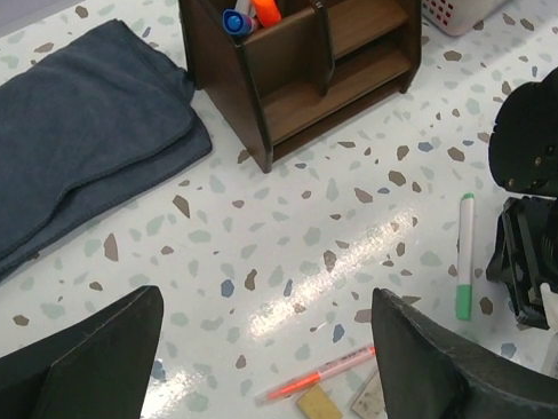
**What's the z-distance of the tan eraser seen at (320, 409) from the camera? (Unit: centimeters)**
34.6 centimeters from the camera.

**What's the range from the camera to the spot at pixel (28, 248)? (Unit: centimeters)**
About 39.0 centimeters from the camera.

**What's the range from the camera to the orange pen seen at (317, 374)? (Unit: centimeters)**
It's roughly 36.1 centimeters from the lens.

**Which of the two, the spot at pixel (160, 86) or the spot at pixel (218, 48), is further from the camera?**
The spot at pixel (160, 86) is more distant.

